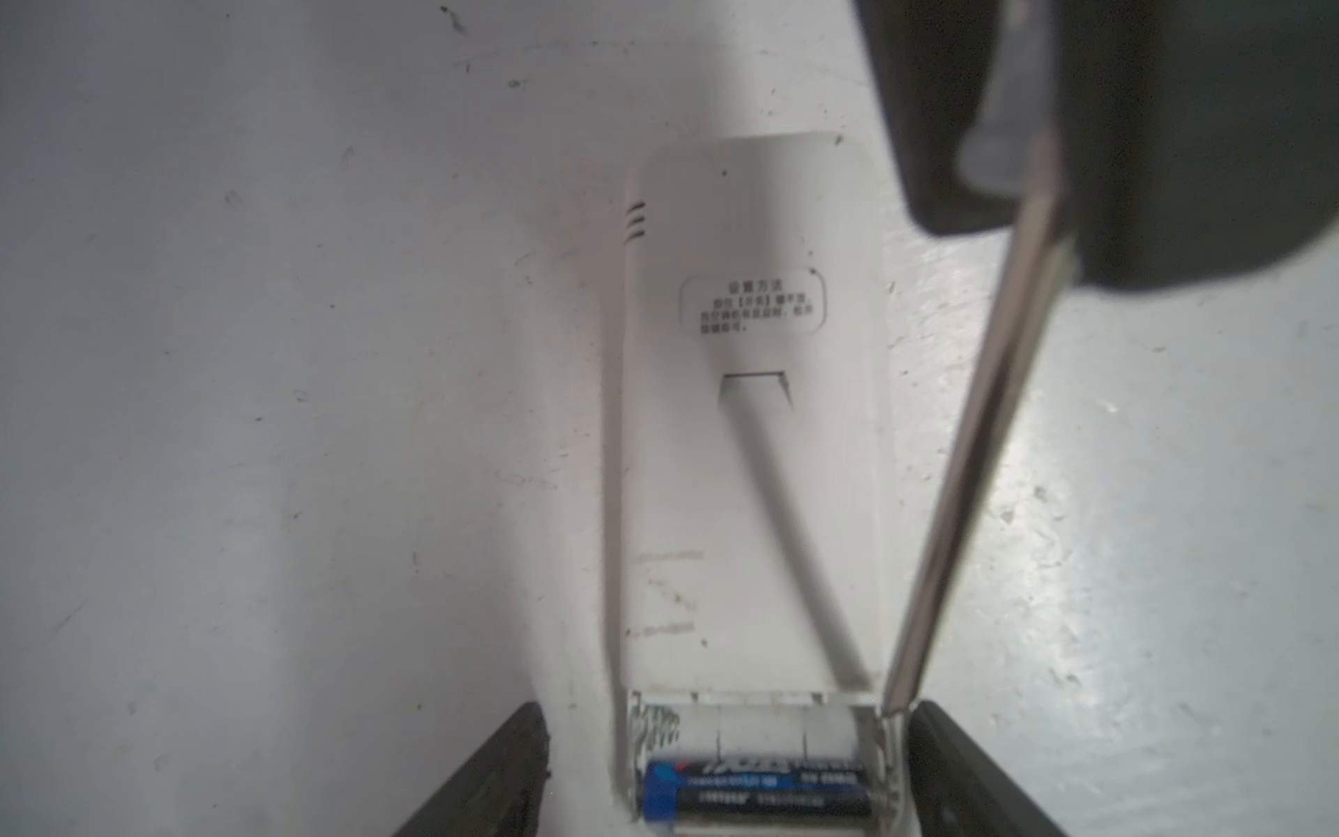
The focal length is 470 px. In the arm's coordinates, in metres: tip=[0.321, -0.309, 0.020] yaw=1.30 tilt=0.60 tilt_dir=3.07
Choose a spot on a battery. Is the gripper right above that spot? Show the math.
Battery: at (760, 792)
Going straight down, the gripper lands at: (717, 724)
Offset right in the image: about 0.009 m
Offset up in the image: about -0.010 m
Image right, in the arm's axes = (cos(yaw), sin(yaw)) = (cos(1.30), sin(1.30)) = (0.267, 0.964)
Image up, in the arm's axes = (-sin(yaw), cos(yaw)) = (-0.964, 0.267)
Move = offset right * image right + offset up * image up = 0.009 * (0.267, 0.964) + (-0.010) * (-0.964, 0.267) = (0.012, 0.006) m
Goal = tip + move = (0.321, -0.309) + (0.012, 0.006) = (0.333, -0.303) m
Length of the move = sqrt(0.012^2 + 0.006^2) = 0.013 m
Lined up (within 0.02 m)? 0.013 < 0.02, so yes
